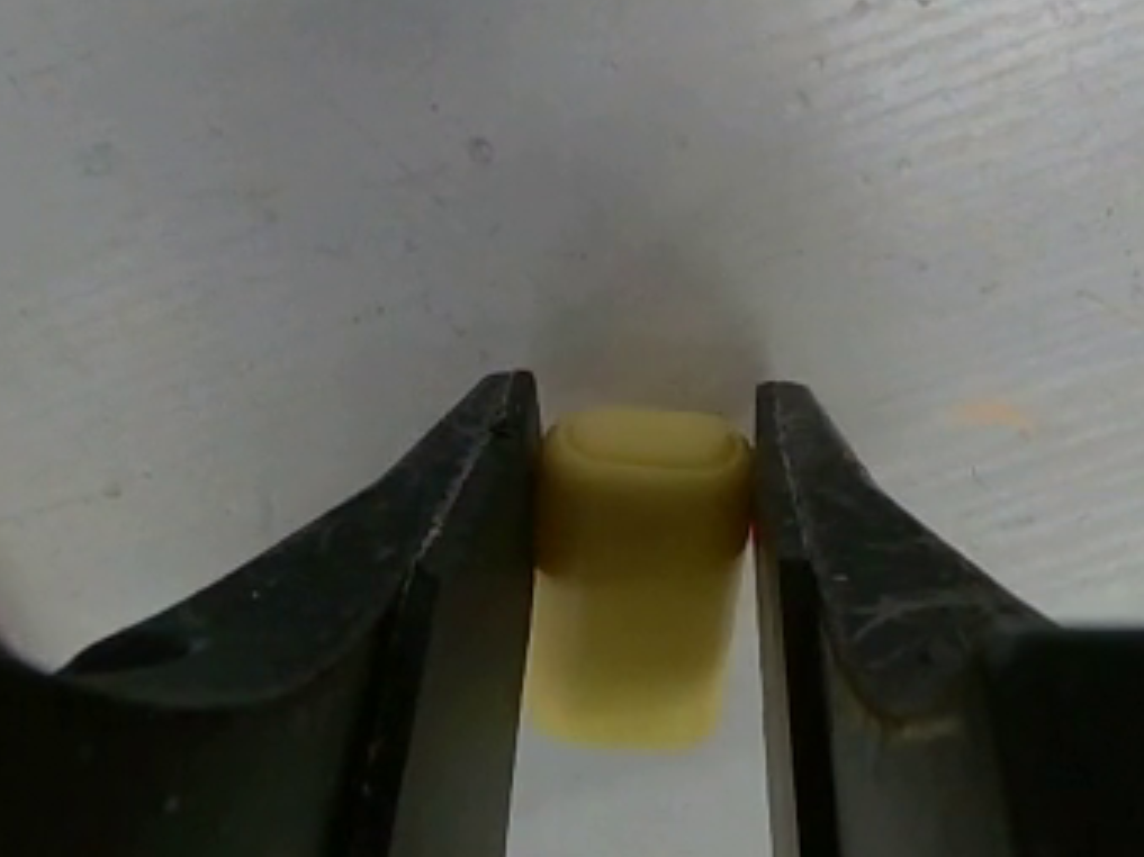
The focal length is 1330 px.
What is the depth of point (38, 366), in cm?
15.4
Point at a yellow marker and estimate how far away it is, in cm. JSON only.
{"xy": [642, 501], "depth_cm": 14.3}
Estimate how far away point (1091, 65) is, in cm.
14.3
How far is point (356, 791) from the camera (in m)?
0.069
